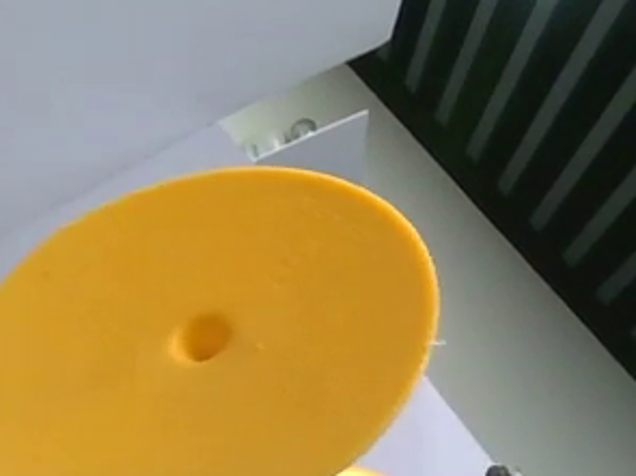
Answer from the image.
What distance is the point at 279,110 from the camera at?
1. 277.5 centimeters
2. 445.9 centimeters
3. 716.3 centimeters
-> 1. 277.5 centimeters
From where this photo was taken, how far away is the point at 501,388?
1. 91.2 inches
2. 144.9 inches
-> 1. 91.2 inches
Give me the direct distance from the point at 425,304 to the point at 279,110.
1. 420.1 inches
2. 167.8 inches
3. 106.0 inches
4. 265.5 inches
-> 3. 106.0 inches
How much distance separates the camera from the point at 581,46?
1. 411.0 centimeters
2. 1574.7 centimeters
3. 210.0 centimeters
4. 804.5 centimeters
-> 3. 210.0 centimeters
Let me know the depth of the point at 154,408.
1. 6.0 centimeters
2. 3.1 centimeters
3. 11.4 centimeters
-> 3. 11.4 centimeters
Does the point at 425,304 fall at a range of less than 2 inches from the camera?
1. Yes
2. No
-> 2. No
